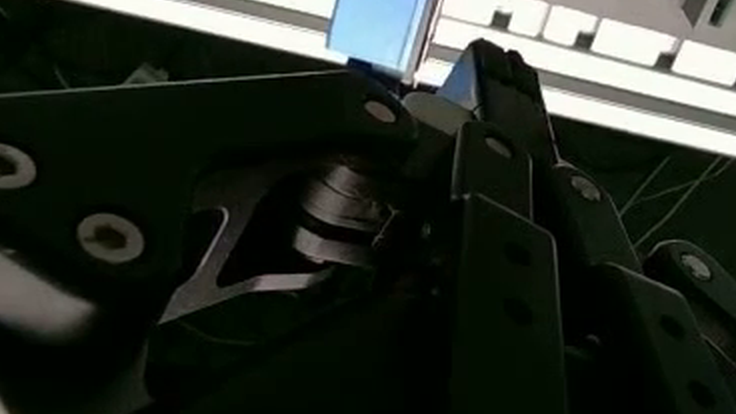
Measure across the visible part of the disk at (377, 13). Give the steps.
True span ≈ 2.1 cm
Edges: (335, 4), (422, 23)
Apparent span = √((422 − 335)² + (23 − 4)²) = 89 px
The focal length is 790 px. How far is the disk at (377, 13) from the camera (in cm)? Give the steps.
Depth = focal length × true span / apparent span = 790 × 2.1 / 89 = 18.6 cm
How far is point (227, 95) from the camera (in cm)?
10.1
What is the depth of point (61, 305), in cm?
6.8
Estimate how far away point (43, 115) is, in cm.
8.1
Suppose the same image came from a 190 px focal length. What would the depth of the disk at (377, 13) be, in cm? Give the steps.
Depth = focal length × true span / apparent span = 190 × 2.1 / 89 = 4.5 cm
